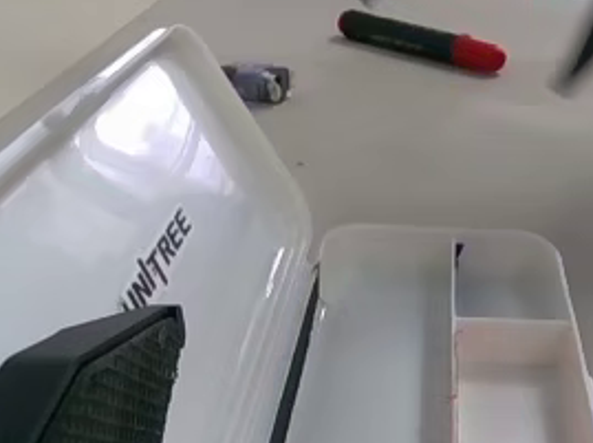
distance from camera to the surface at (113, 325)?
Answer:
9.3 centimeters.
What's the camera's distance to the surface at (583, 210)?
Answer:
37.6 centimeters.
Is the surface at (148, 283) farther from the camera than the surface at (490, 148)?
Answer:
No.
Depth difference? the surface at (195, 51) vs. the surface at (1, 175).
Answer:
9.6 centimeters.
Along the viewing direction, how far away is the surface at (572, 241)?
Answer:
35.0 centimeters.
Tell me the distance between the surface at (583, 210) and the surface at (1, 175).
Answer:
26.4 centimeters.
